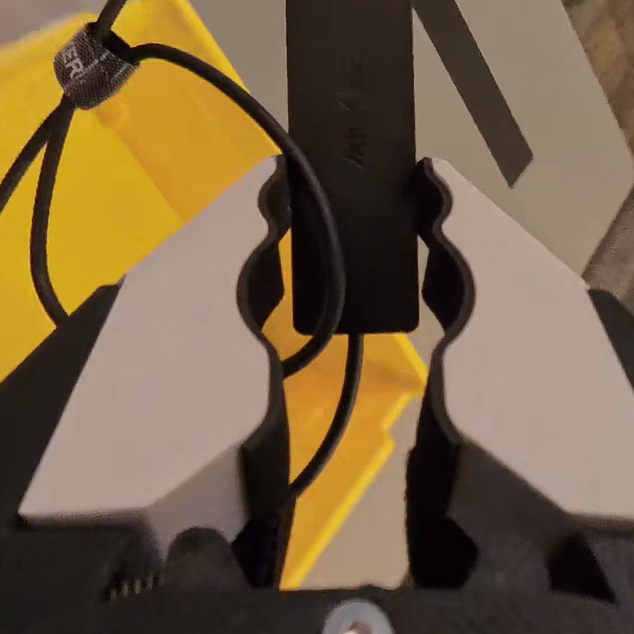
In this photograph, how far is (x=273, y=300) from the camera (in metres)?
0.11

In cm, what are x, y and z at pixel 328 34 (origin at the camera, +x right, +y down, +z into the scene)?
(0.3, -6.9, 13.6)

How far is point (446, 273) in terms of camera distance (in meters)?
0.10

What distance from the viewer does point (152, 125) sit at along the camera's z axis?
0.902ft

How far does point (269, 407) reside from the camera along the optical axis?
0.252ft

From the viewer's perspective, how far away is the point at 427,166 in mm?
122

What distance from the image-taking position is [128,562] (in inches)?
2.64

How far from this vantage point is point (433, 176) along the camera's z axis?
0.388 feet

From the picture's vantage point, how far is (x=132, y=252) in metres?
0.31

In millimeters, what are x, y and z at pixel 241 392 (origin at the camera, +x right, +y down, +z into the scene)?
(-9, 8, 79)

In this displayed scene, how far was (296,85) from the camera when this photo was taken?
13.9 centimetres
